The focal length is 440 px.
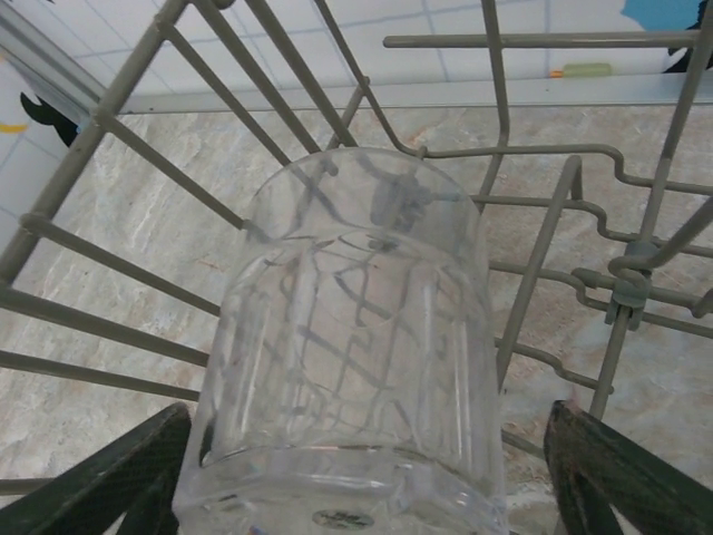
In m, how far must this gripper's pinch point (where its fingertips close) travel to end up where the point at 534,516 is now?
0.122

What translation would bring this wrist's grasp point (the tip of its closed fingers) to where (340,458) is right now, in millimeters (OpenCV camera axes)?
(-5, -5, -27)

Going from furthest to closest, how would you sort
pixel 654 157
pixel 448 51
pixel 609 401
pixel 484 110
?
1. pixel 448 51
2. pixel 484 110
3. pixel 654 157
4. pixel 609 401

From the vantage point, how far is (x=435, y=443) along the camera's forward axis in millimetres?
72

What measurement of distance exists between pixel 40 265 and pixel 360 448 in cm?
43.2

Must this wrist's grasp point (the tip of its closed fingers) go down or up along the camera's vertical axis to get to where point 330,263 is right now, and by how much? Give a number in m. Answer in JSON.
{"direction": "up", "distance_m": 0.036}

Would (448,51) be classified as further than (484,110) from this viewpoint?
Yes

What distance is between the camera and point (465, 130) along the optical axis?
26.6 centimetres

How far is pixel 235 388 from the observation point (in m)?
0.077

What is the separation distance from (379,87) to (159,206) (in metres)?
0.201

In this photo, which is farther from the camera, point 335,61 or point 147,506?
point 335,61

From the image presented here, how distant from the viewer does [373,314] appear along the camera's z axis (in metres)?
0.080

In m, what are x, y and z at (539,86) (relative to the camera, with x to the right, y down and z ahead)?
(0.114, -0.116, 0.275)

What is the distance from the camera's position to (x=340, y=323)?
0.079 m

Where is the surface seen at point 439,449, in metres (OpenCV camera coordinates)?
(0.013, 0.030, 0.072)

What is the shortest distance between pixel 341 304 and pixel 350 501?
3.2cm

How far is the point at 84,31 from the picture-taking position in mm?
409

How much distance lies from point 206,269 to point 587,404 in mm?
244

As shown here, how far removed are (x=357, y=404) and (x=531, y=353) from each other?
0.150 meters

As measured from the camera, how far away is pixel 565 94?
26.5 cm

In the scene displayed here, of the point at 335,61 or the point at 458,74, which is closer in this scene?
the point at 458,74

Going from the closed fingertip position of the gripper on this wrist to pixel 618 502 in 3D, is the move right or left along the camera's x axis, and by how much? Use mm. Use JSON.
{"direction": "right", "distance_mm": 38}

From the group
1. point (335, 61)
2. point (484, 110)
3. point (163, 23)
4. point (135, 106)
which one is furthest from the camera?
point (135, 106)

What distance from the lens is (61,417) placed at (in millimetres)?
300

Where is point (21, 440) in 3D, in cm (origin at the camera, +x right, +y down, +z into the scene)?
(-24.0, 12.2, 30.6)

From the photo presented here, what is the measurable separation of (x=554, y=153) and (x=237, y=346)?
210 millimetres

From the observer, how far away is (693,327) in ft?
0.584
